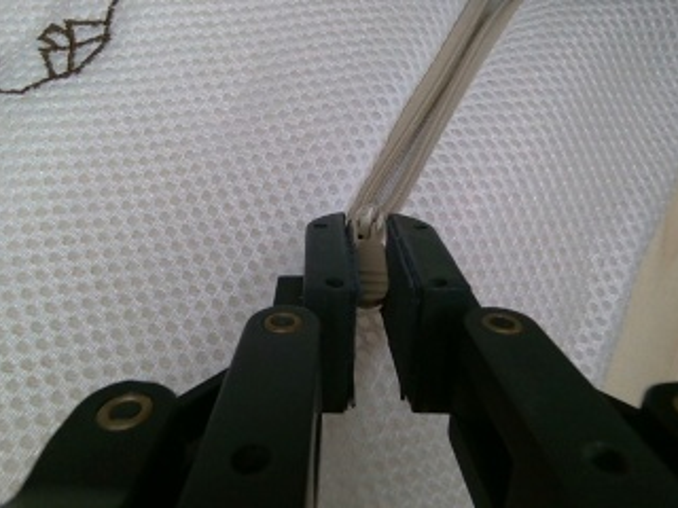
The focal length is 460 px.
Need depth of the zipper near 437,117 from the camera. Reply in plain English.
Maybe 14.6 centimetres.
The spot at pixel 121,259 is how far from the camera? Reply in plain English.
I'd say 12.4 centimetres.
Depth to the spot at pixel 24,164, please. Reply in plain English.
The spot at pixel 24,164 sits about 12.6 centimetres away.
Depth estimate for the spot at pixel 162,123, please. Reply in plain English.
Looks like 13.4 centimetres.
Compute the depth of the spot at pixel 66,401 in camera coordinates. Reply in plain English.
It's roughly 11.4 centimetres from the lens.
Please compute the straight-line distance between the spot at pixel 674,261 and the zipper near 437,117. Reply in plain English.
The distance is about 8.9 centimetres.
